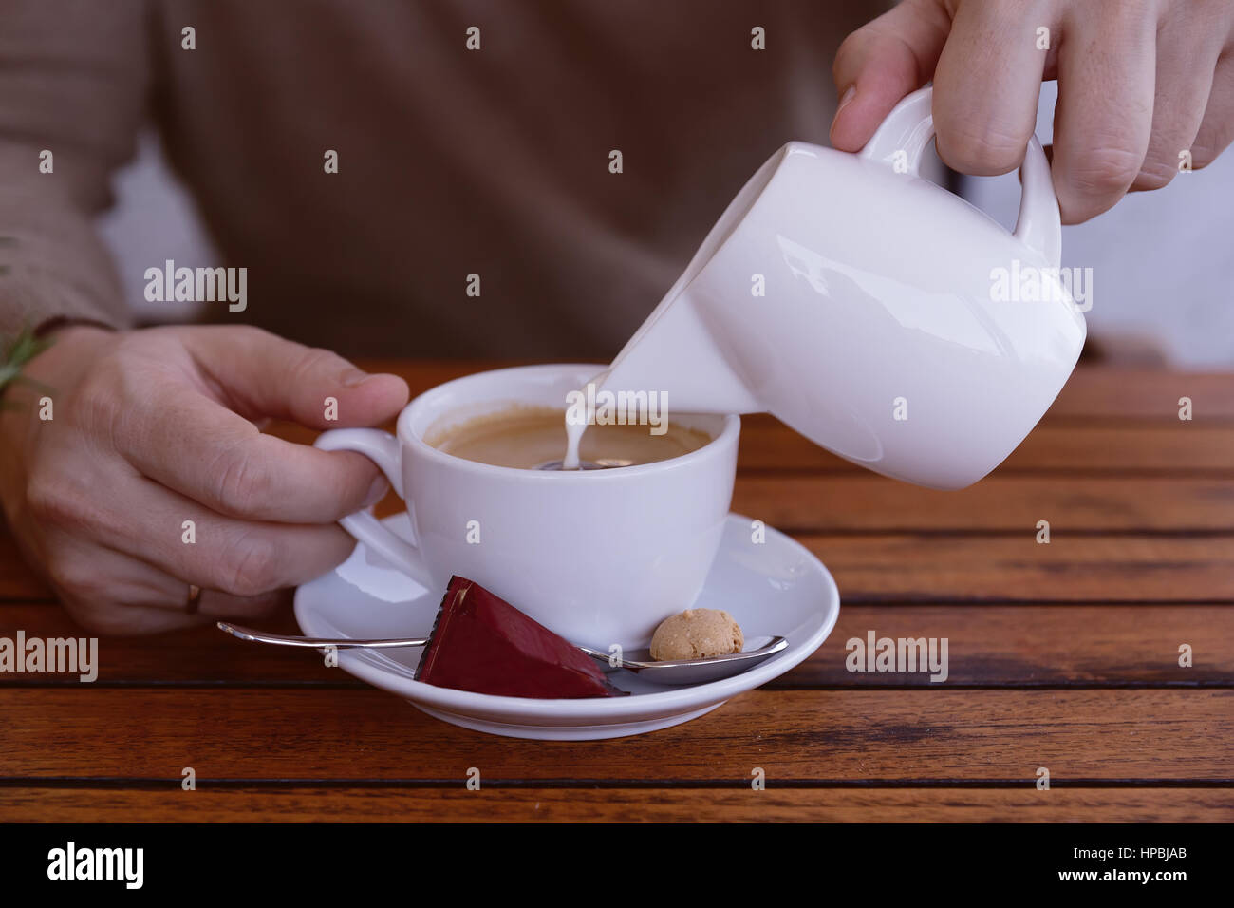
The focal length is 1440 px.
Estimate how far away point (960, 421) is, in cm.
37.4
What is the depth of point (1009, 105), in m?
0.370
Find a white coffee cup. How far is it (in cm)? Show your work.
Pixel: (550, 517)
Edges: (316, 446), (716, 550)
Size in the image = sqrt((716 - 316)^2 + (550 - 446)^2) = 413 px
True size: about 11.3 cm
Distance = focal length * true size / size in the image = 1440 * 11.3 / 413 = 39.4 cm
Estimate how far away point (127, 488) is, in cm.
41.3
